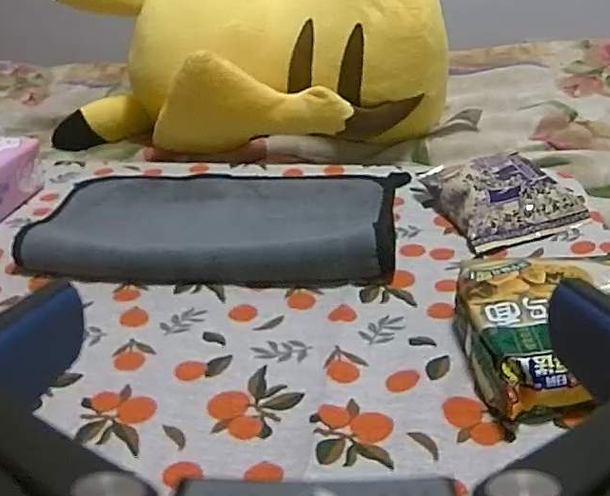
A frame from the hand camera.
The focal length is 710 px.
Question: I want the depth gap: how far behind the point at [363, 203] is the point at [319, 88] in centimetres?
Answer: 12.3 centimeters.

Question: I want the depth gap: how far behind the point at [469, 385] is the point at [441, 36] in centimetres?
Answer: 36.1 centimeters.

Question: I want the depth gap: how far behind the point at [546, 352] is the point at [53, 232] in centimetres?
Answer: 18.1 centimeters.

